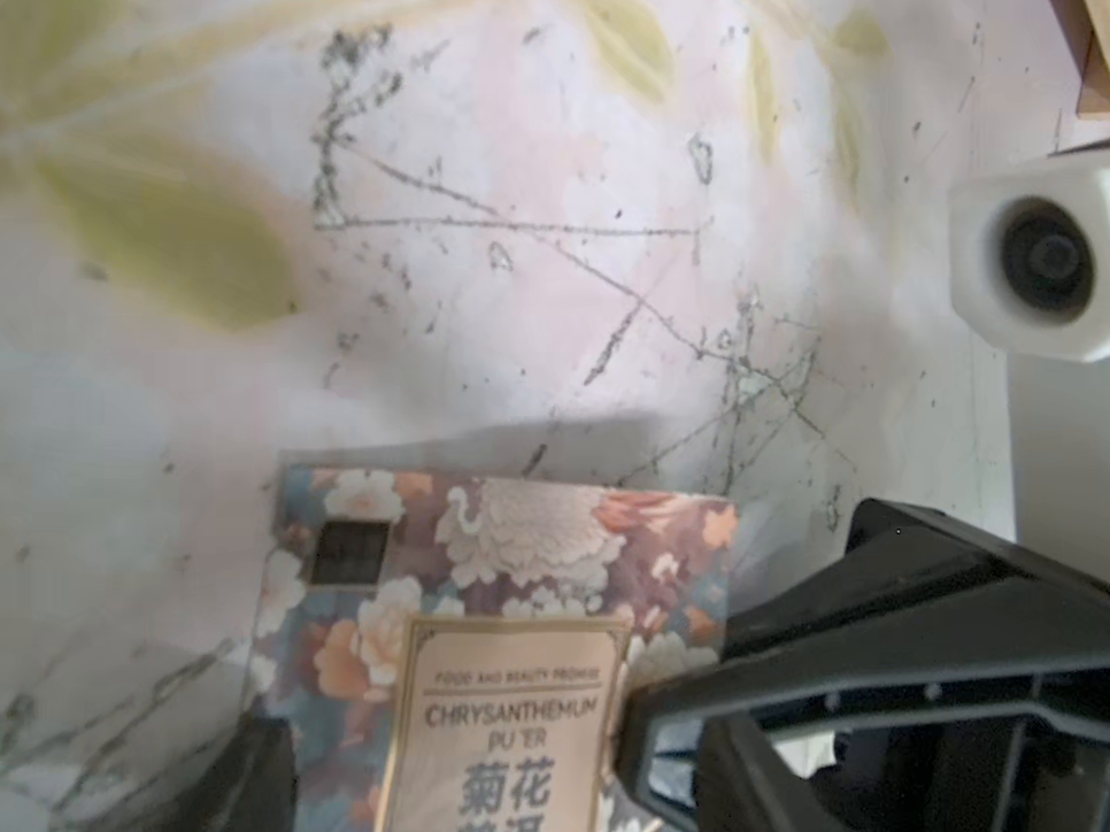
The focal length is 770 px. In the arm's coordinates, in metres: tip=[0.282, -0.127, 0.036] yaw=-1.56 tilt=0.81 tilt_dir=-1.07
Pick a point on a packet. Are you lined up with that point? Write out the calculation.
Packet: pixel (507, 730)
Going straight down, the gripper lands at: (422, 707)
Error right in the image ~ 0.013 m
Error up in the image ~ -0.007 m
Image right, in the arm's axes = (cos(yaw), sin(yaw)) = (cos(-1.56), sin(-1.56)) = (0.011, -1.000)
Image up, in the arm's axes = (-sin(yaw), cos(yaw)) = (1.000, 0.011)
Move = error right * image right + error up * image up = 0.013 * (0.011, -1.000) + (-0.007) * (1.000, 0.011) = (-0.007, -0.013) m
Goal = tip + move = (0.282, -0.127) + (-0.007, -0.013) = (0.275, -0.140) m
Distance to move = sqrt((-0.007)**2 + (-0.013)**2) = 0.015 m
Lined up (within 0.02 m)? 0.015 < 0.02, so yes
